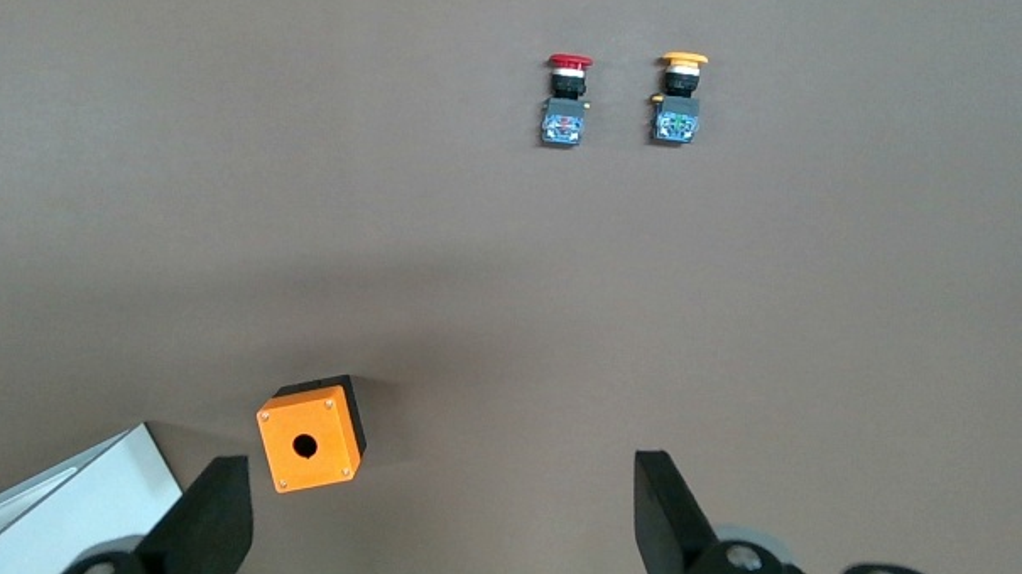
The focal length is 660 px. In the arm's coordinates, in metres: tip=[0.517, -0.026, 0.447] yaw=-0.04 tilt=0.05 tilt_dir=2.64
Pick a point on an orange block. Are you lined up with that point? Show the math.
Orange block: pixel (309, 422)
Spot straight below the gripper: (492, 246)
Gap right in the picture ≈ -0.160 m
Gap up in the picture ≈ -0.148 m
Picture right, in the arm's axes = (cos(yaw), sin(yaw)) = (cos(-0.04), sin(-0.04)) = (0.999, -0.040)
Picture up, in the arm's axes = (-sin(yaw), cos(yaw)) = (0.040, 0.999)
Move = gap right · picture right + gap up · picture up = -0.160 · (0.999, -0.040) + (-0.148) · (0.040, 0.999) = (-0.166, -0.141) m
Target = tip + move = (0.517, -0.026) + (-0.166, -0.141) = (0.351, -0.167) m
Distance to move = √((-0.166)² + (-0.141)²) = 0.218 m
Lined up (within 0.02 m)? 0.218 ≥ 0.02, so no
